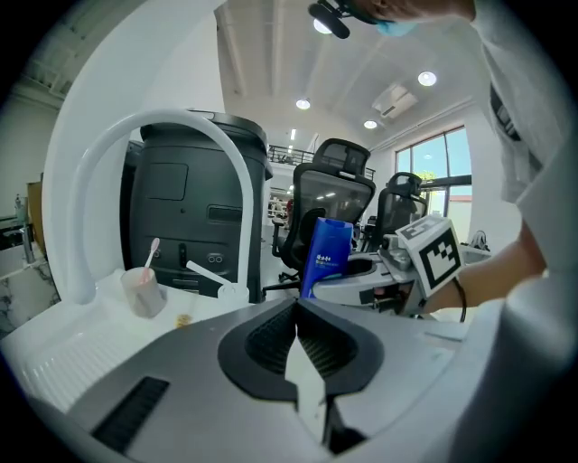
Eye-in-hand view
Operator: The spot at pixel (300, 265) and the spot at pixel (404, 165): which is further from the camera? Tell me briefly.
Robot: The spot at pixel (404, 165), it's more distant.
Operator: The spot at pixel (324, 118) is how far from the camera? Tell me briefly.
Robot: The camera is 168.7 inches from the spot at pixel (324, 118).
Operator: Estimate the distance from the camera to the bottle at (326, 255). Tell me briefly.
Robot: 6.6 inches or so.
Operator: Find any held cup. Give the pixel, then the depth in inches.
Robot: I'd need a view that shows the held cup, and this one doesn't.
